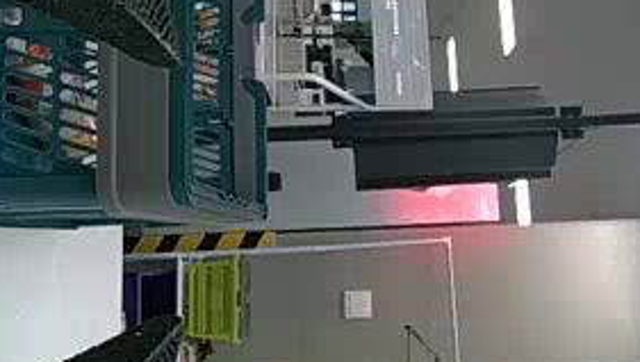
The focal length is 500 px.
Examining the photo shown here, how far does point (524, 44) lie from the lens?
4136 mm

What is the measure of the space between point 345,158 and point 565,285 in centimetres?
121.0

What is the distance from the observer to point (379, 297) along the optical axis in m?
2.274

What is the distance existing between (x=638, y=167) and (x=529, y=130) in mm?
1353

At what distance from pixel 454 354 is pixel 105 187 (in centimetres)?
201.3

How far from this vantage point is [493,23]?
16.483ft

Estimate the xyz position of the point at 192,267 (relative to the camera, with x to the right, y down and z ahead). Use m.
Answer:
(-0.510, 0.352, 2.077)

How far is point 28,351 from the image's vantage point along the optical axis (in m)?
0.578

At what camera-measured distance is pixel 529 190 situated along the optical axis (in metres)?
3.960

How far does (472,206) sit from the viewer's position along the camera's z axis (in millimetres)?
2332

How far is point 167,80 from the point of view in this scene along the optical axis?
0.344m

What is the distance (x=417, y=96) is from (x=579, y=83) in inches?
82.65

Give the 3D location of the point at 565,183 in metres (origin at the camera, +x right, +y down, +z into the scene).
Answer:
(1.759, 0.014, 3.352)

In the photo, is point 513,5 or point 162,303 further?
point 513,5

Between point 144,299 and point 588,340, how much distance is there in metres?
1.964

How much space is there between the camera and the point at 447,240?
2.119 metres

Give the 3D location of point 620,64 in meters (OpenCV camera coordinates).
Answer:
(1.729, -0.673, 2.662)

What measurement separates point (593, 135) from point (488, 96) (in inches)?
66.59

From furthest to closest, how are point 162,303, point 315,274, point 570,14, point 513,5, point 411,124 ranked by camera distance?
point 513,5 > point 570,14 > point 315,274 > point 162,303 > point 411,124

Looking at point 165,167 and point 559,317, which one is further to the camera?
point 559,317

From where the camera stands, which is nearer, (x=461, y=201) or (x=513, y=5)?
(x=461, y=201)

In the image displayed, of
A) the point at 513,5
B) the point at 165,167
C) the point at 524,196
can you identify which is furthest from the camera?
the point at 513,5

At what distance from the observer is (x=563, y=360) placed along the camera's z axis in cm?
214.5
